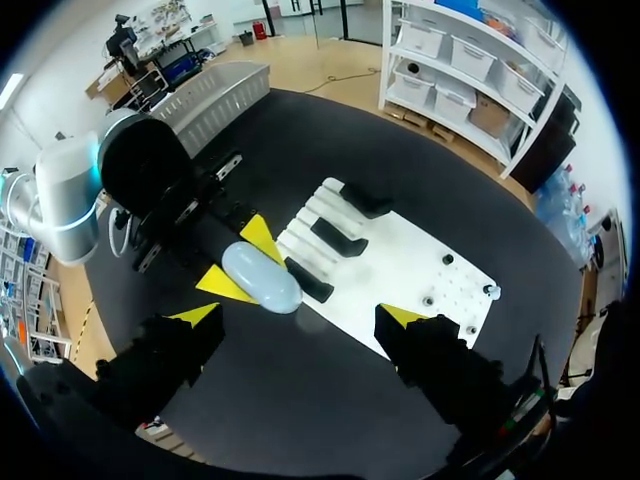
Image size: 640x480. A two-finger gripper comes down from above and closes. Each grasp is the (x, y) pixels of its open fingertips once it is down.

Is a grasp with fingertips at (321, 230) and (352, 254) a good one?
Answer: No

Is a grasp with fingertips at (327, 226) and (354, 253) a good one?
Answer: No

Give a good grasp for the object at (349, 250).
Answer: [[327, 257], [347, 228]]

